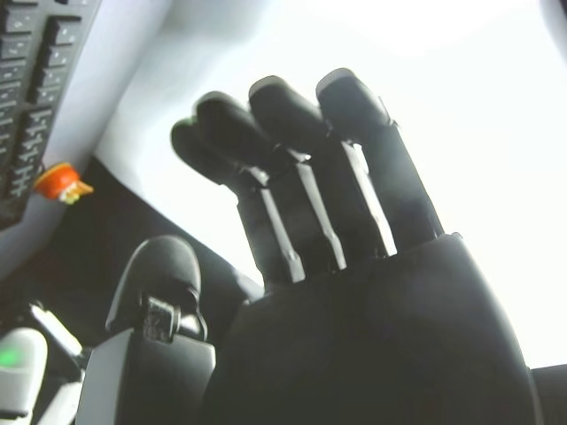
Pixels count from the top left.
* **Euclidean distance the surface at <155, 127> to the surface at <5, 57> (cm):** 31.0
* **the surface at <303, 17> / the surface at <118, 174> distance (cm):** 39.1
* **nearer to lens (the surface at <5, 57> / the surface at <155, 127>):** surface at <5, 57>
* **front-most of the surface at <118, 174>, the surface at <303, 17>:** surface at <303, 17>
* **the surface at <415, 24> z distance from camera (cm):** 35.3
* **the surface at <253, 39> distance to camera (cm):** 37.7
